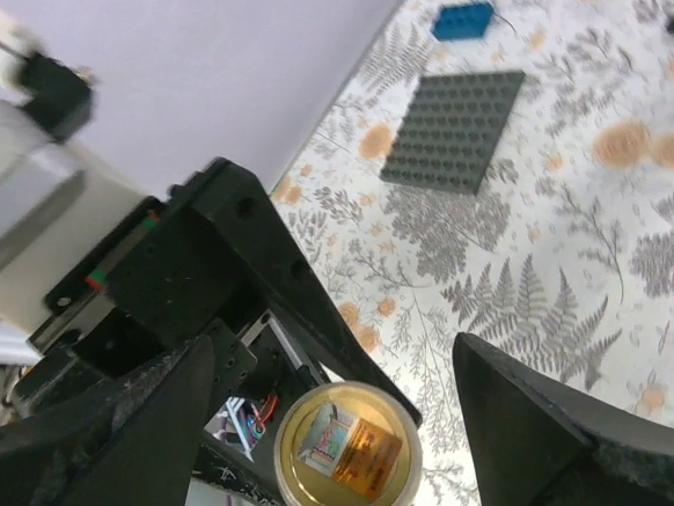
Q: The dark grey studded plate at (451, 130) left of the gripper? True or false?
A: false
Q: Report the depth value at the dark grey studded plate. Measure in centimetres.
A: 51.3 centimetres
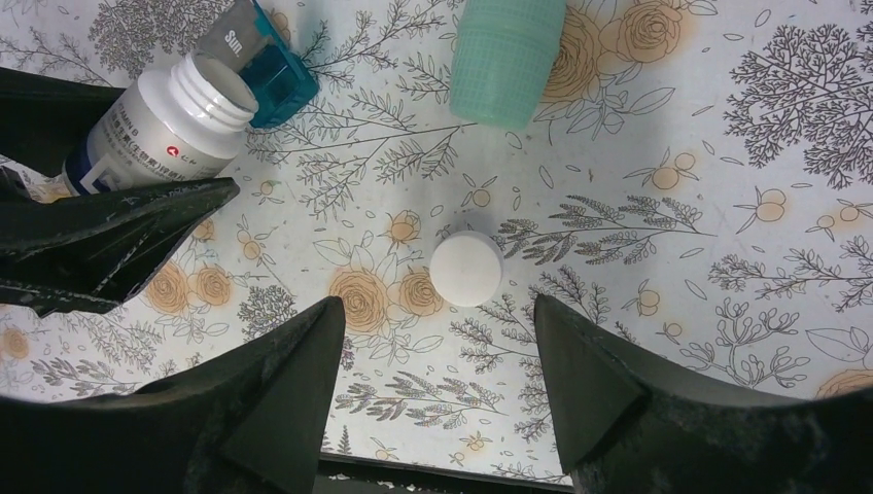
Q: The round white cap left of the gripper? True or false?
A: false
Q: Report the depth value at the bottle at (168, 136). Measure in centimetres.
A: 18.9 centimetres
